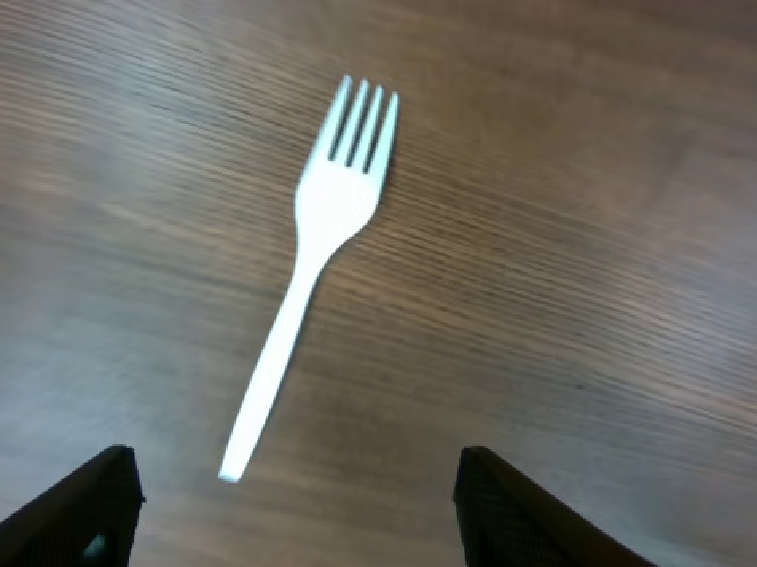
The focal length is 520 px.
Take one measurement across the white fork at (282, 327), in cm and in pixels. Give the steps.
Physical size ≈ 17.1 cm
Edge pixels: (221, 479), (380, 88)
Size in the image = √((380 − 221)² + (479 − 88)²) = 422 px
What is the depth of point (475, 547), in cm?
8.6
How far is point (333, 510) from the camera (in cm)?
23.0
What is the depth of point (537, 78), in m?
0.183
